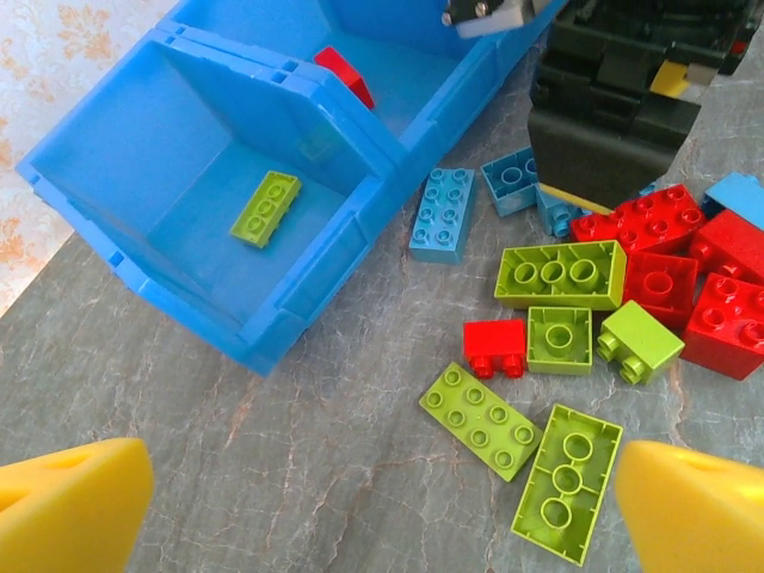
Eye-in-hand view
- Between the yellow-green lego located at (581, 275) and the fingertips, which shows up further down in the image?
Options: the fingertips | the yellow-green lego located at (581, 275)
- the fingertips
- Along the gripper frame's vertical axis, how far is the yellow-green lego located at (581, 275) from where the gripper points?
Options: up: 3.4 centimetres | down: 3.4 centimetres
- down: 3.4 centimetres
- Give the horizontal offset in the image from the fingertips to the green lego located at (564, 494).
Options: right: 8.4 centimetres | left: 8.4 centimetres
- right: 8.4 centimetres
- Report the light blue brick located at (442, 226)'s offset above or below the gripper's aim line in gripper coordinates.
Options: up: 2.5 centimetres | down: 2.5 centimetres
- down: 2.5 centimetres
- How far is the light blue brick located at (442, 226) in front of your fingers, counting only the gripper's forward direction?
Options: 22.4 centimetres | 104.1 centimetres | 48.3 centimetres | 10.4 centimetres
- 22.4 centimetres
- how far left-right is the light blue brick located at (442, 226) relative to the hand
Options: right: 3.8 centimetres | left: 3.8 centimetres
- right: 3.8 centimetres
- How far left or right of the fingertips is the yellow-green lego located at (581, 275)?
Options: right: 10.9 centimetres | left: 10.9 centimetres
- right: 10.9 centimetres
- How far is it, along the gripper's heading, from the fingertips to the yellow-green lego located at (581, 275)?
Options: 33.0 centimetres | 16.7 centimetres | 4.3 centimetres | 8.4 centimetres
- 16.7 centimetres
